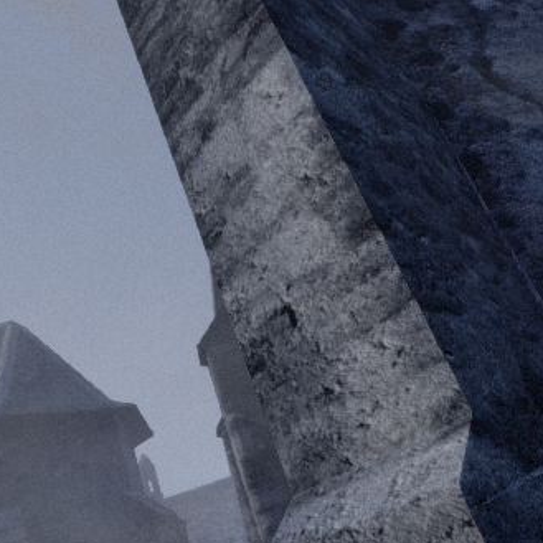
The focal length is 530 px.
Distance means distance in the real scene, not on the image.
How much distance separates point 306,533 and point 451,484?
0.44 meters

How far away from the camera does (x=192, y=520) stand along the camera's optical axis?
39388mm

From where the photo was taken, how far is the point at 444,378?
46.8 inches

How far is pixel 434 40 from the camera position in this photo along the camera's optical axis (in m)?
2.92

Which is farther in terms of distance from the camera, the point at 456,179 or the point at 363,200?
the point at 456,179

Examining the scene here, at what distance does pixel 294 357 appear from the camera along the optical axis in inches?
59.4

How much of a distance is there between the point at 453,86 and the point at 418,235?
156 cm

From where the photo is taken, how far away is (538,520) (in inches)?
41.1

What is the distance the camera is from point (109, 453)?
14464mm

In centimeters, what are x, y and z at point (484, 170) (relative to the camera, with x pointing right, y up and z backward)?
(102, 47, -247)

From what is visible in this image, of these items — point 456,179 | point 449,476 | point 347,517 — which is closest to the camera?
point 449,476

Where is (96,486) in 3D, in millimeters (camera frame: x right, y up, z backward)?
(-4488, -5638, -13689)

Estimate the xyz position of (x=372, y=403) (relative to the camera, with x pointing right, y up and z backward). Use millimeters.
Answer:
(263, -342, -1312)

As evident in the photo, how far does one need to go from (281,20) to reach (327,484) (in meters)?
1.46

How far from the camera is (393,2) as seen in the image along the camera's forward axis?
305 centimetres

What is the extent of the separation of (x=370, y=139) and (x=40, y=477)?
13803 mm

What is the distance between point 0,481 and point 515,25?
1356cm

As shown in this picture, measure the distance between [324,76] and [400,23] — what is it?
4.84 feet

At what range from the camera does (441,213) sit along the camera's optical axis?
5.94 ft

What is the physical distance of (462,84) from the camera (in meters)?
2.76

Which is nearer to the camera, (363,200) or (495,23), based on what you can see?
(363,200)

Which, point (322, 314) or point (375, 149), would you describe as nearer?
point (322, 314)

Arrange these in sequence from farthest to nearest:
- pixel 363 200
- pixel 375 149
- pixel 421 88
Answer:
1. pixel 421 88
2. pixel 375 149
3. pixel 363 200
